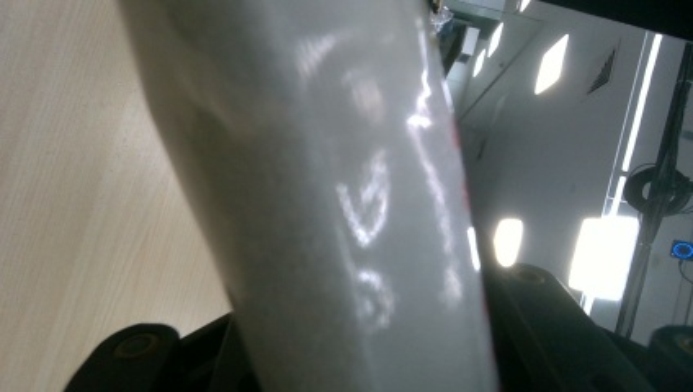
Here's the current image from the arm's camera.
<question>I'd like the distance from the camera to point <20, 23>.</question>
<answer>14.7 cm</answer>
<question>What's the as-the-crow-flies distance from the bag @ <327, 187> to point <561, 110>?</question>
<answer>288.8 cm</answer>
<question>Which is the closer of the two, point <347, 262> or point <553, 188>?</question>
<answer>point <347, 262></answer>
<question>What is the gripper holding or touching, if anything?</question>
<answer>It appears to be holding a shiny, greyish-white item that looks like plastic packaging.</answer>
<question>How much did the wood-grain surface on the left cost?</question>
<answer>I can't tell its price from the photo.</answer>
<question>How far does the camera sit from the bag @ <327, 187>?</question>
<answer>6.1 cm</answer>
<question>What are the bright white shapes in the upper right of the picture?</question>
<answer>They are lights on the ceiling.</answer>
